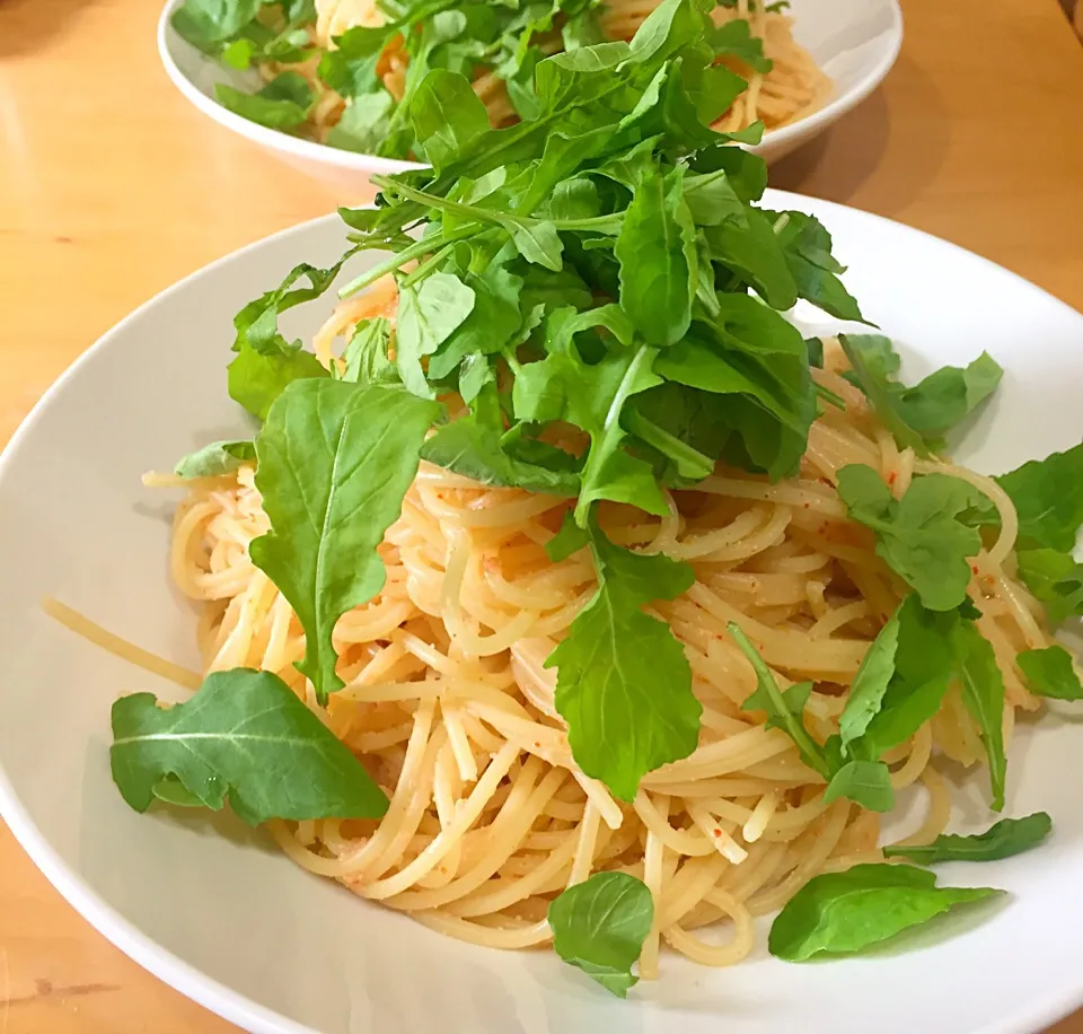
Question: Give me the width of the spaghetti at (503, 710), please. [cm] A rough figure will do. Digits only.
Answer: 16

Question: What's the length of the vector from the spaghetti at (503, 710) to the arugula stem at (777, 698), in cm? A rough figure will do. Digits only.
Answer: 5

